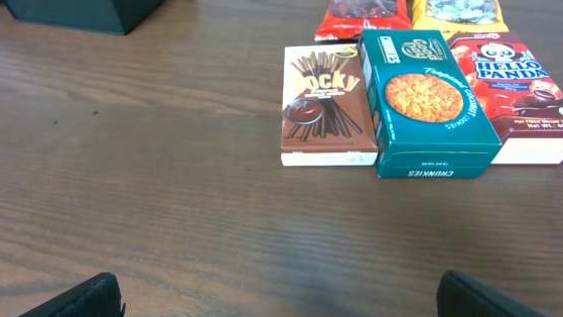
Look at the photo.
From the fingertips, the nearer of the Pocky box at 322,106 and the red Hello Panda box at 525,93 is the Pocky box.
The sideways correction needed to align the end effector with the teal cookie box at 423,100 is 4 inches right.
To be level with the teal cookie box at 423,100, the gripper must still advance 7 inches.
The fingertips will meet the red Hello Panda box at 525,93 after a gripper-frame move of 8 inches right, 1 inch up and 8 inches forward.
